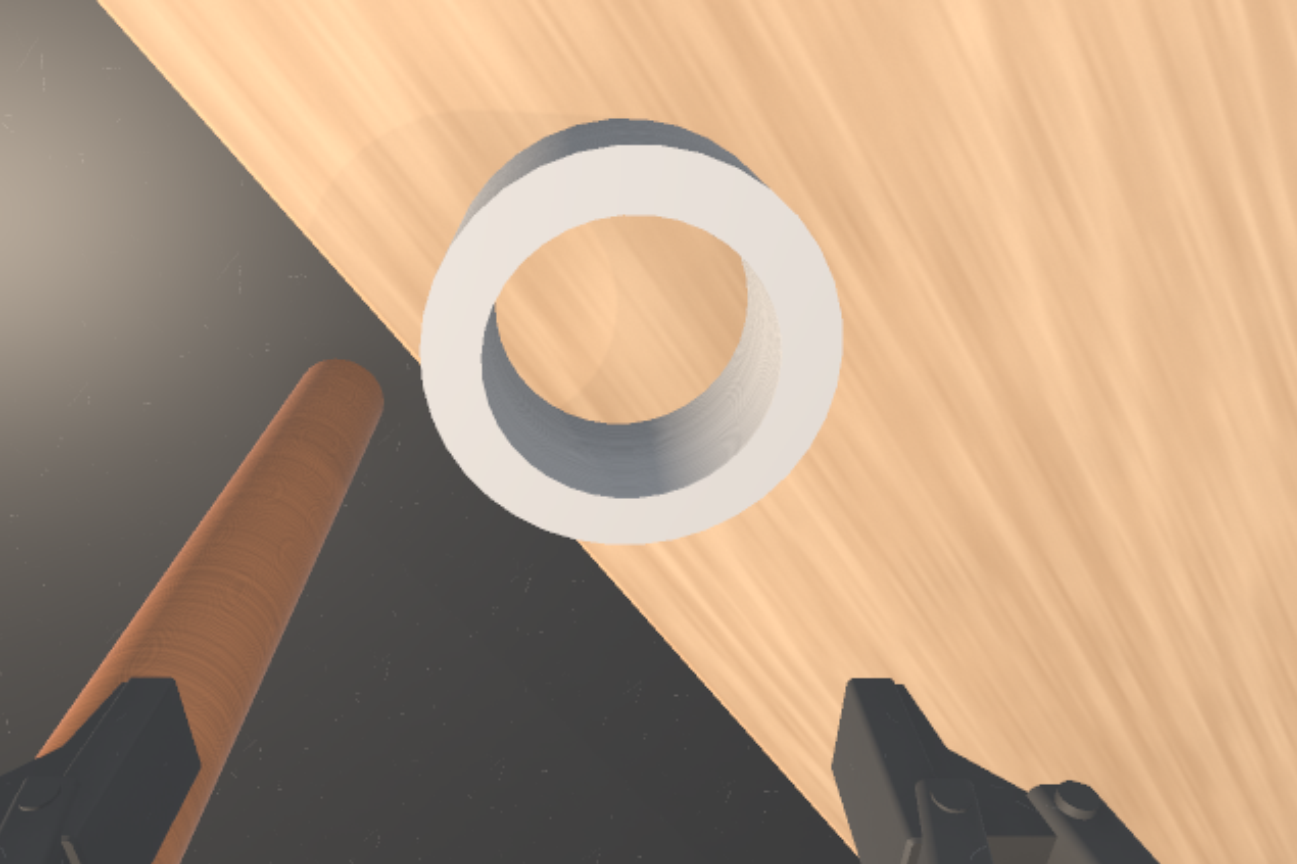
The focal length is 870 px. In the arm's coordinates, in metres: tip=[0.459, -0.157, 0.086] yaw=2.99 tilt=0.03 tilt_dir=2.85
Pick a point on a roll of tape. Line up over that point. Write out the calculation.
Roll of tape: pixel (666, 452)
Spot straight below the gripper: (541, 347)
Offset right in the picture ≈ 0.037 m
Offset up in the picture ≈ -0.024 m
Picture right, in the arm's axes = (cos(yaw), sin(yaw)) = (cos(2.99), sin(2.99)) = (-0.989, 0.151)
Picture up, in the arm's axes = (-sin(yaw), cos(yaw)) = (-0.151, -0.989)
Move = offset right * picture right + offset up * picture up = 0.037 * (-0.989, 0.151) + (-0.024) * (-0.151, -0.989) = (-0.033, 0.029) m
Target = tip + move = (0.459, -0.157) + (-0.033, 0.029) = (0.426, -0.128) m
Length of the move = sqrt((-0.033)^2 + 0.029^2) = 0.044 m
Already lined up (within 0.02 m)? 0.044 >= 0.02, so no
